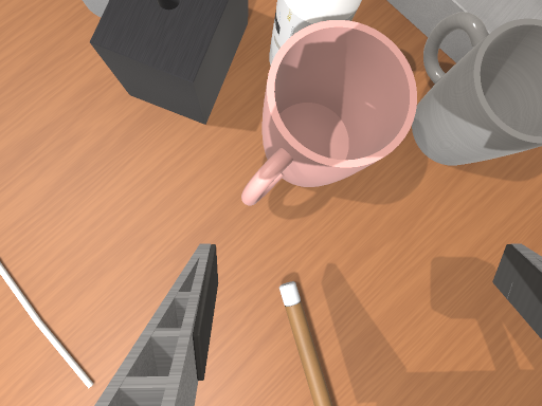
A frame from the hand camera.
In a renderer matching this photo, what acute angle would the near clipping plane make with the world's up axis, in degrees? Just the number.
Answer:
82
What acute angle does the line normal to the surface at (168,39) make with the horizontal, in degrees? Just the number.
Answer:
90
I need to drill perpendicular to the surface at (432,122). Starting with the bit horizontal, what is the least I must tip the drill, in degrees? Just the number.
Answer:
4
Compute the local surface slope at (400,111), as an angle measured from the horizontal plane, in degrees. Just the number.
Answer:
90
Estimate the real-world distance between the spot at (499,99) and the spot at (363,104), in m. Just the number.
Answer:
0.11
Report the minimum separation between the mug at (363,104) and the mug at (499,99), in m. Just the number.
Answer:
0.04
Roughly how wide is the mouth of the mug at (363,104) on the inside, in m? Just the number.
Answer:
0.07
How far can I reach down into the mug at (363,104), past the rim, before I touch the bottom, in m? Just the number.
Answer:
0.09
